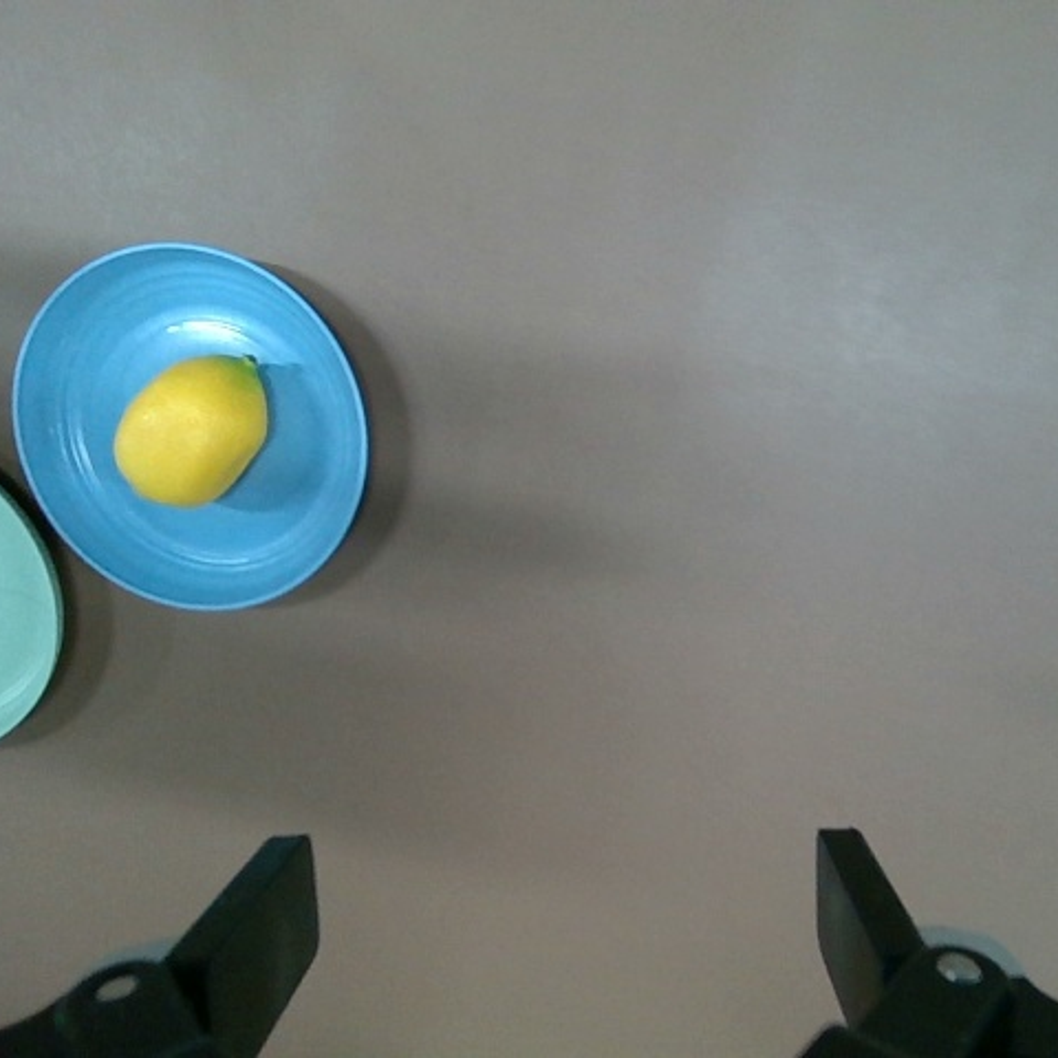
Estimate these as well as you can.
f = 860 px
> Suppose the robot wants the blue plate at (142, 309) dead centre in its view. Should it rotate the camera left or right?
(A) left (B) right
A
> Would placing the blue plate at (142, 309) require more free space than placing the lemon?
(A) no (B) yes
B
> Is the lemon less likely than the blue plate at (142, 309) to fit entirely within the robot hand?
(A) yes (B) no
B
